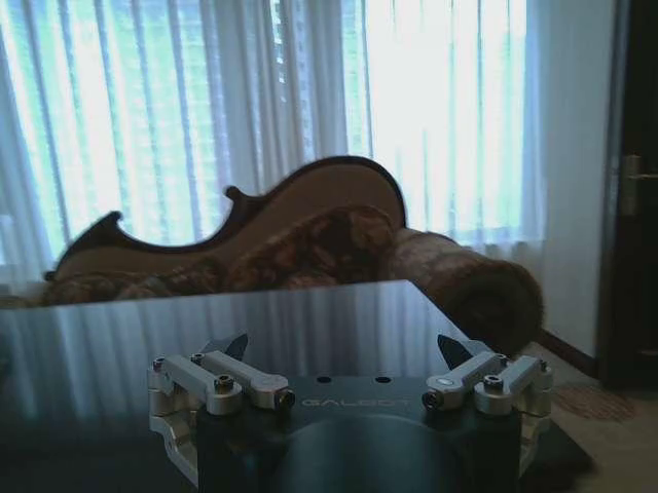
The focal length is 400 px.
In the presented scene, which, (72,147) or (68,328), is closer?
(68,328)

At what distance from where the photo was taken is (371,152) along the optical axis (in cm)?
249.4

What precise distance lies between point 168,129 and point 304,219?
1.226 m

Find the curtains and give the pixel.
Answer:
[269,113]

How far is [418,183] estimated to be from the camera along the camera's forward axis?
2.557 metres

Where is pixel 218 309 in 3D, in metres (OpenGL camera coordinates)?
(-0.161, -0.091, -0.608)

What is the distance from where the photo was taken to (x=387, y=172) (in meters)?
1.897

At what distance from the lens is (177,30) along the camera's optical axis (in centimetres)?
228.0

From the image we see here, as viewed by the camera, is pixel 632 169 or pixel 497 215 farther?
pixel 497 215

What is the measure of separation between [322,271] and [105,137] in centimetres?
164.5

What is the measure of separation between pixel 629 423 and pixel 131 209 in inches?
104.33

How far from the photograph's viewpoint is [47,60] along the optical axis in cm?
224.4

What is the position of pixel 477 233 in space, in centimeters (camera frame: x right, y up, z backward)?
(100.2, 10.5, -263.5)

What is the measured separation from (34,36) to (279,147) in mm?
1471

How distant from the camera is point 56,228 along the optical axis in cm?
239.4

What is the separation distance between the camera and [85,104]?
7.534 feet

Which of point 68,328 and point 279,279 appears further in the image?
point 279,279

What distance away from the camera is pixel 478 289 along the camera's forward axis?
1.080 m
